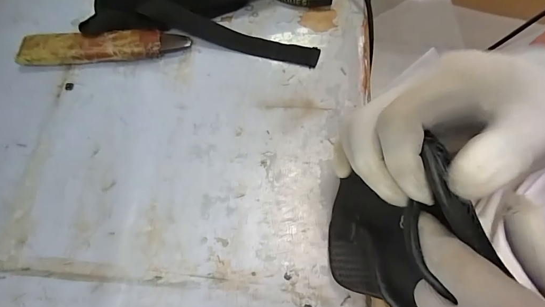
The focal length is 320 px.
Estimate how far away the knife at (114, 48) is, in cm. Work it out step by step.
Edge pixels: (17, 50), (190, 45)
Real span parallel to the image plane ≈ 19.4 cm
Apparent span = √((190 − 17)² + (50 − 45)²) = 173 px
Depth = focal length × real span / apparent span = 320 × 19.4 / 173 = 35.9 cm
